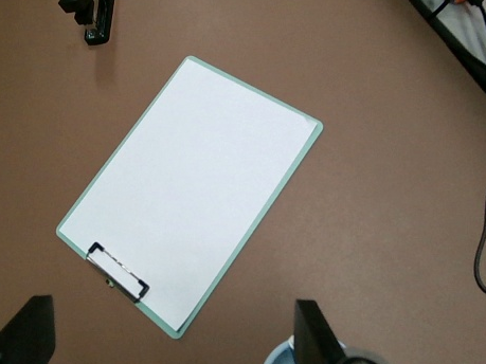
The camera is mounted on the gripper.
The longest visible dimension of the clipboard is 30.5cm.
